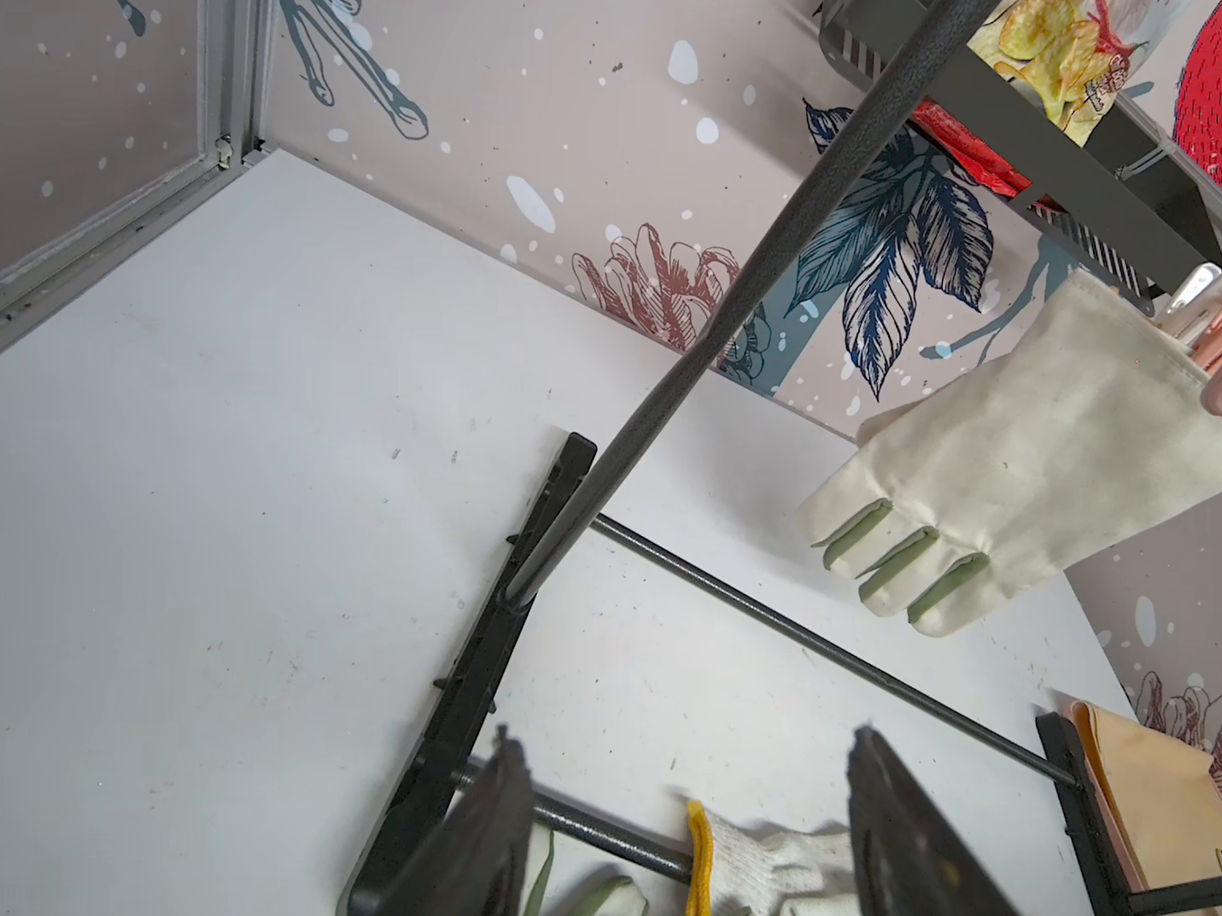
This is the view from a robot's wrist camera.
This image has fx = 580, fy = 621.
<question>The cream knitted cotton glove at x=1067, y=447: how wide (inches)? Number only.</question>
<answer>4.9</answer>
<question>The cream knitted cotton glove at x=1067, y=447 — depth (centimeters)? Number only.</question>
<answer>31.8</answer>
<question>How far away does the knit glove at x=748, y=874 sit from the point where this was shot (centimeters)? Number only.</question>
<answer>33.5</answer>
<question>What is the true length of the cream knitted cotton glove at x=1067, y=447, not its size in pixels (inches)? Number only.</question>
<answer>9.2</answer>
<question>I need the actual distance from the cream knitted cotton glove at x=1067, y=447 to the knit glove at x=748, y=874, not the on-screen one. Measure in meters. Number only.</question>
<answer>0.291</answer>
